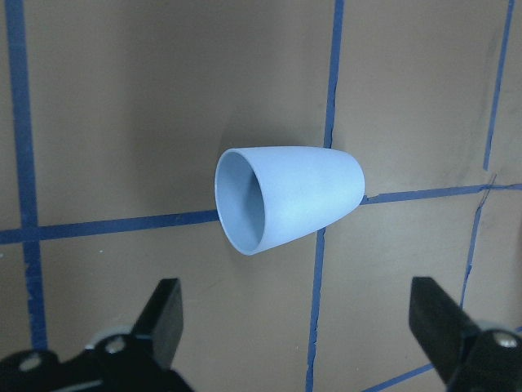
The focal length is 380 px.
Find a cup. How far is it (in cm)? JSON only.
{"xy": [278, 193], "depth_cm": 25.0}
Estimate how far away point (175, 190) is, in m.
0.302
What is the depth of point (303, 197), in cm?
26.3
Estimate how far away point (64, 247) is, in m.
0.270
